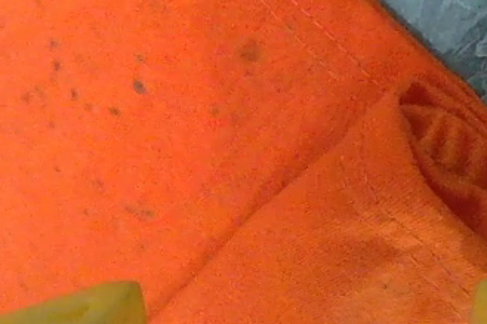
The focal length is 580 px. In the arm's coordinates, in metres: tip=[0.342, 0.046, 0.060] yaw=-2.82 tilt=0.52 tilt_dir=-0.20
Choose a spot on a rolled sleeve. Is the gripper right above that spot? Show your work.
Rolled sleeve: at (344, 272)
Spot straight below the gripper: (369, 235)
Gap right in the image ≈ -0.005 m
Gap up in the image ≈ -0.010 m
Image right, in the arm's axes = (cos(yaw), sin(yaw)) = (cos(-2.82), sin(-2.82)) = (-0.949, -0.316)
Image up, in the arm's axes = (-sin(yaw), cos(yaw)) = (0.316, -0.949)
Move = gap right × image right + gap up × image up = -0.005 × (-0.949, -0.316) + (-0.010) × (0.316, -0.949) = (0.002, 0.011) m
Target = tip + move = (0.342, 0.046) + (0.002, 0.011) = (0.344, 0.057) m
Length of the move = √(0.002² + 0.011²) = 0.011 m
Lined up (within 0.02 m)? 0.011 < 0.02, so yes
